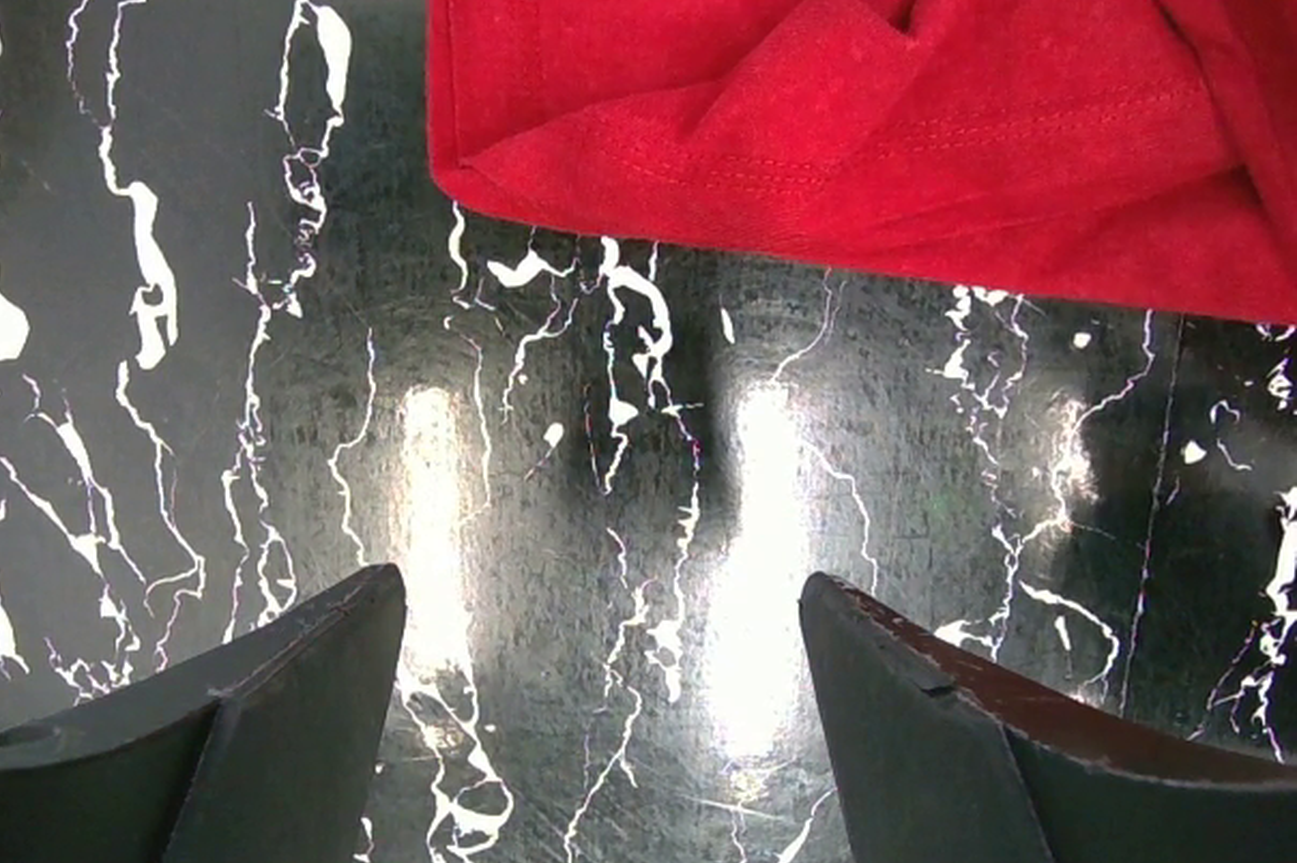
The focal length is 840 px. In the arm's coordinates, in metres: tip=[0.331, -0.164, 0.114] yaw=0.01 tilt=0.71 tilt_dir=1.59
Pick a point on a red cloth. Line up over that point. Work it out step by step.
Red cloth: at (1036, 129)
Spot straight below the gripper: (608, 503)
Error right in the image ≈ 0.105 m
Error up in the image ≈ 0.101 m
Image right, in the arm's axes = (cos(yaw), sin(yaw)) = (cos(0.01), sin(0.01)) = (1.000, 0.010)
Image up, in the arm's axes = (-sin(yaw), cos(yaw)) = (-0.010, 1.000)
Move = error right × image right + error up × image up = 0.105 × (1.000, 0.010) + 0.101 × (-0.010, 1.000) = (0.104, 0.102) m
Goal = tip + move = (0.331, -0.164) + (0.104, 0.102) = (0.435, -0.062) m
Distance to move = √(0.104² + 0.102²) = 0.146 m
Lined up before the move (within 0.02 m)? 0.146 ≥ 0.02, so no
